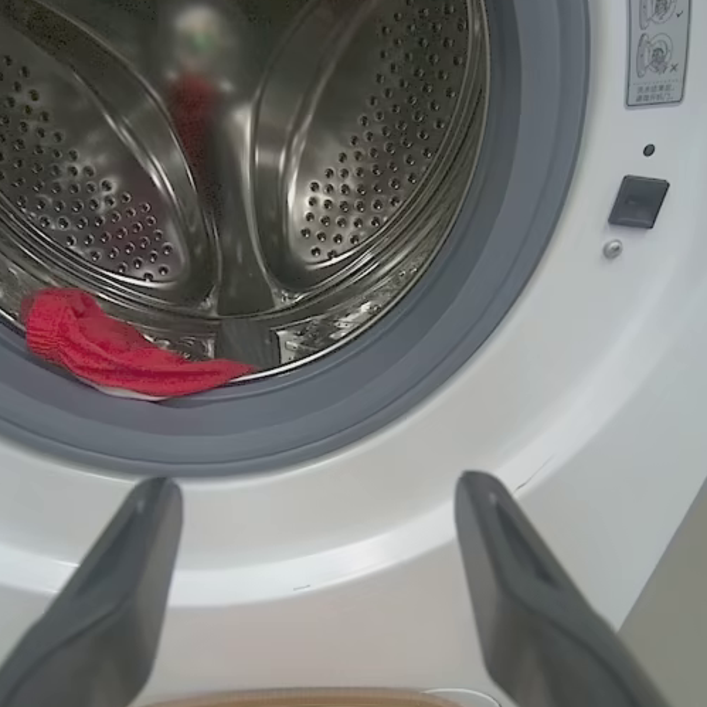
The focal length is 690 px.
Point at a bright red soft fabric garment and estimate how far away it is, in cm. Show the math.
Position in the image: (80, 339)
Endpoints: (26, 309), (203, 390)
Size in pixels = √((203 - 26)² + (390 - 309)²) = 195 px
Physical size ≈ 10.1 cm
Distance = focal length × physical size / size in pixels = 690 × 10.1 / 195 = 35.7 cm
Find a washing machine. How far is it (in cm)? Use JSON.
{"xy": [533, 240], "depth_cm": 29.6}
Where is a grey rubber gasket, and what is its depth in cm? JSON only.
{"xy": [250, 428], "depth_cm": 34.4}
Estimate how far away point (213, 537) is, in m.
0.376
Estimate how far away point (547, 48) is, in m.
0.253
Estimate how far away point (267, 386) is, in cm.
36.5
